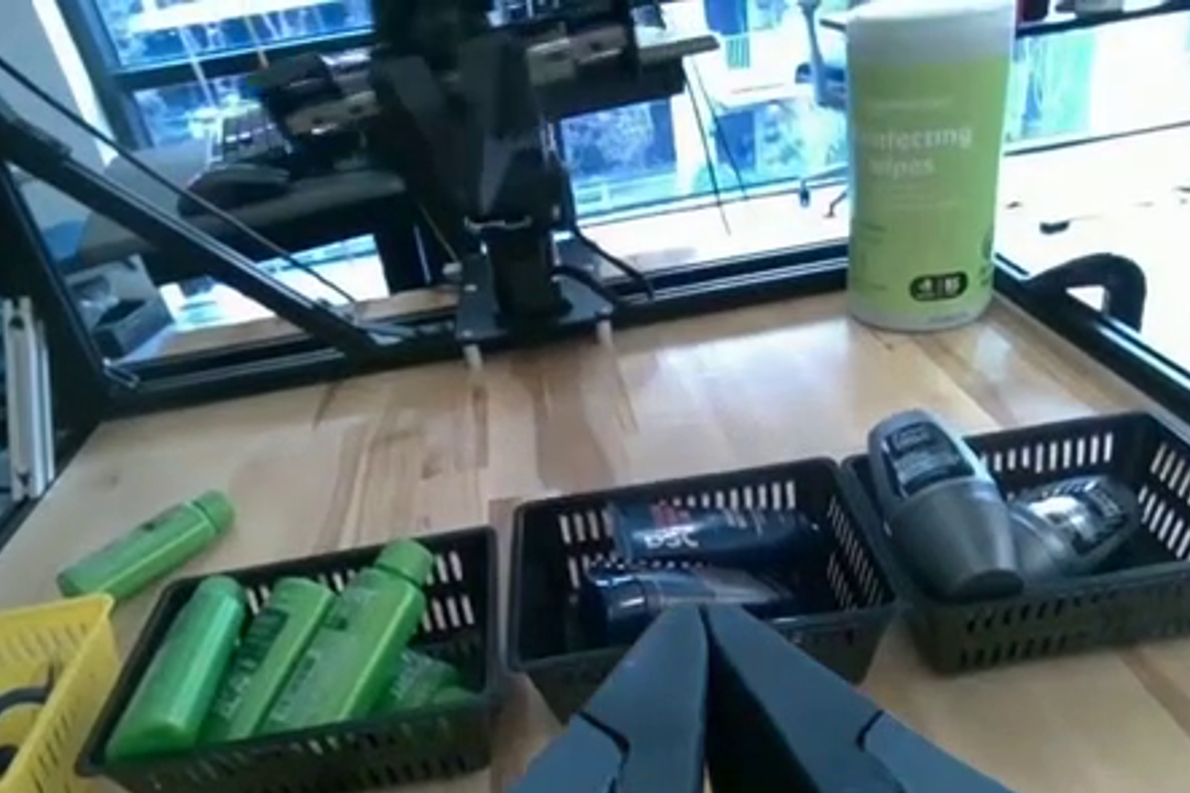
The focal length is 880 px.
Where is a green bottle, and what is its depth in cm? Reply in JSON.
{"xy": [162, 721], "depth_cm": 31.1}
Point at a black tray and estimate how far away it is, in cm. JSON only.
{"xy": [431, 743], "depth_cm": 32.7}
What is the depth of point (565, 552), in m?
0.423
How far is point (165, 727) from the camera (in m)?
0.310
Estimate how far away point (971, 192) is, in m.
0.579
